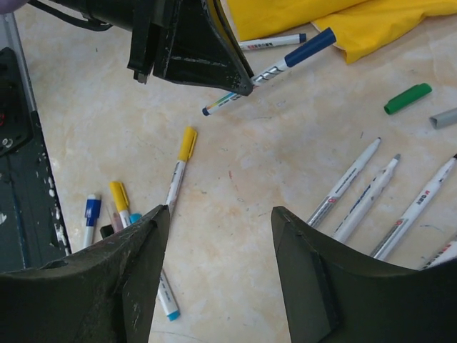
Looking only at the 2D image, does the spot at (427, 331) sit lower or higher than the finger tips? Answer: Lower.
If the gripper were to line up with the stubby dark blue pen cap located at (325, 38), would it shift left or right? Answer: Right.
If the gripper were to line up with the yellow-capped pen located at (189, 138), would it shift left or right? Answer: Left.
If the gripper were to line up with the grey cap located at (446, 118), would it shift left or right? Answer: Right.
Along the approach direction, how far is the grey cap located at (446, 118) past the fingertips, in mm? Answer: 120 mm.
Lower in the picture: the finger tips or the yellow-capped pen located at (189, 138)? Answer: The finger tips.
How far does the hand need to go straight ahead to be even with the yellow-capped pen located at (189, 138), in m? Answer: 0.160 m.
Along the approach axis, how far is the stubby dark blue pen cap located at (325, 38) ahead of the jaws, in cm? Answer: 13.5 cm.
